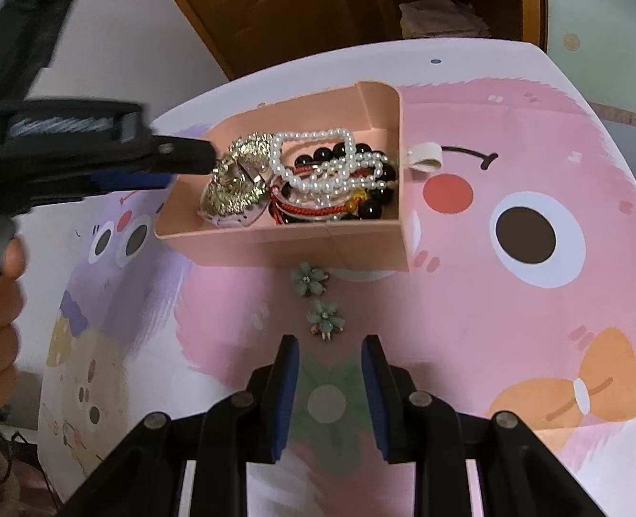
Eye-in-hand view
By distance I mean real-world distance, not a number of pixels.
Query: What's the spatial distance between the point at (562, 240) and the point at (140, 305)? Tell me briefly.
Result: It comes to 0.33m.
Query: whats closer to the camera the black beads at (328, 153) or the point at (250, 80)
Tell me briefly.
Result: The black beads at (328, 153) sit closer.
Query: If I drew a straight line from the scale at (128, 268) to the point at (125, 434), how long would it be? Tell me briefly.
Result: I don't see any scale in this image.
